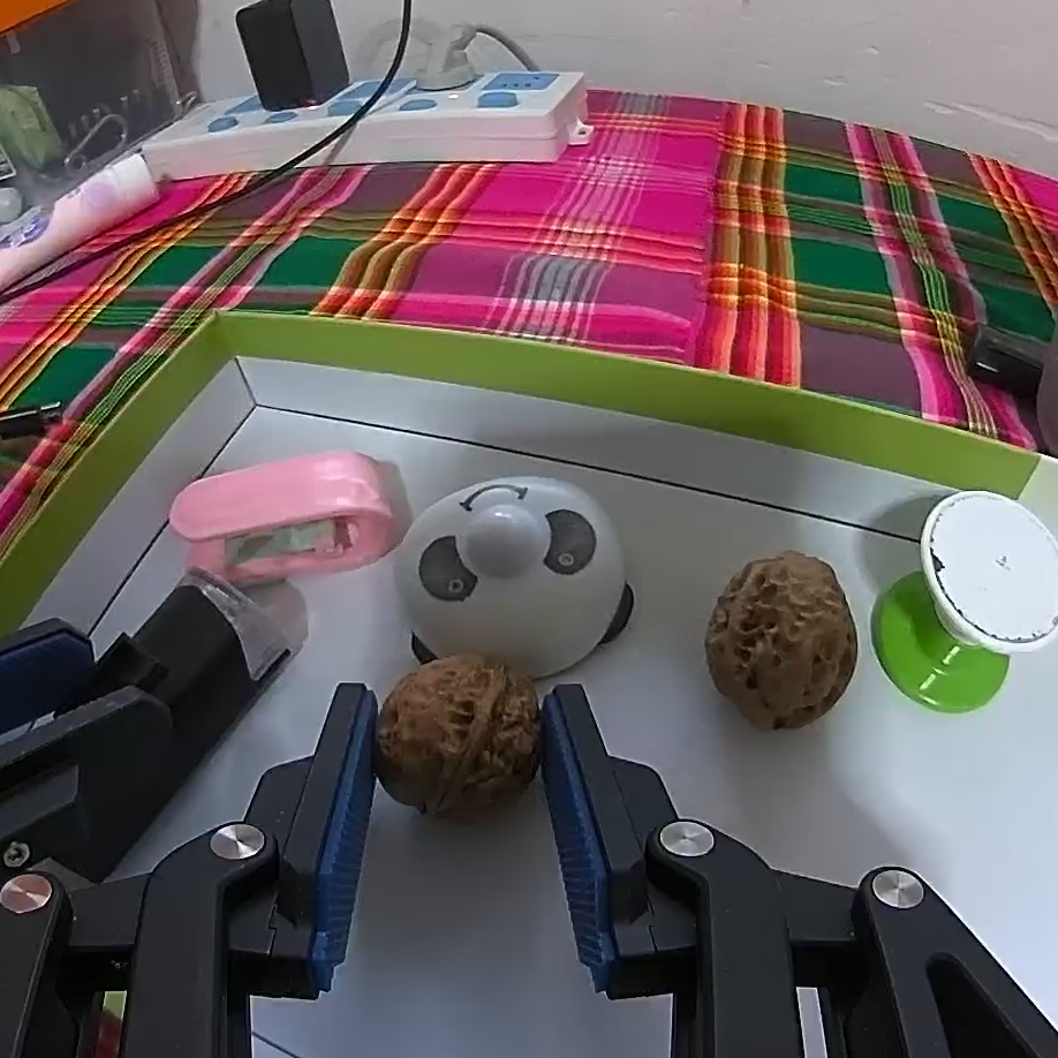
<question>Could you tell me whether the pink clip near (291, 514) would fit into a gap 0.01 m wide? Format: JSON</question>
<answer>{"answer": false}</answer>
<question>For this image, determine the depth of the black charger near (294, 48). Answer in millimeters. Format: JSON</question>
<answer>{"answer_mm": 298}</answer>
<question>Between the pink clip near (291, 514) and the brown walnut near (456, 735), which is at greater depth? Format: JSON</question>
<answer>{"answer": "pink clip"}</answer>
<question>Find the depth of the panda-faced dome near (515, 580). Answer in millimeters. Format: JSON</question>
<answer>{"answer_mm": 129}</answer>
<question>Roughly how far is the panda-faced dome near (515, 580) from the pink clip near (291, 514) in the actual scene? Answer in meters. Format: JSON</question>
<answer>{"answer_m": 0.048}</answer>
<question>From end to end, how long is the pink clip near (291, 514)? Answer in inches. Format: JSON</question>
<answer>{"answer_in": 1.9}</answer>
